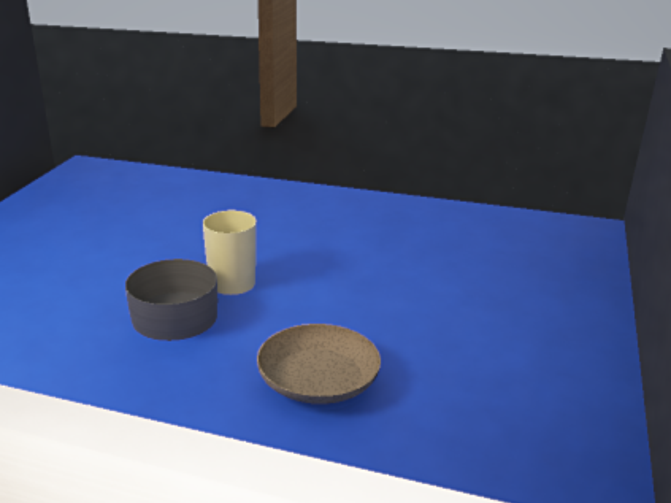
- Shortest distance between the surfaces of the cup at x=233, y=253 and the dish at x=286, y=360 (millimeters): 137
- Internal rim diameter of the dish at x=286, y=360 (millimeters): 134
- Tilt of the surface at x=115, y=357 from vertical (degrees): 90
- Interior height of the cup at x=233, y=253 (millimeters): 90
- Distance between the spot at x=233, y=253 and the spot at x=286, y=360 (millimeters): 178
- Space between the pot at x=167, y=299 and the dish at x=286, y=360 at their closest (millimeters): 94
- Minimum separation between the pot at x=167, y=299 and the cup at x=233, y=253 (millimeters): 18
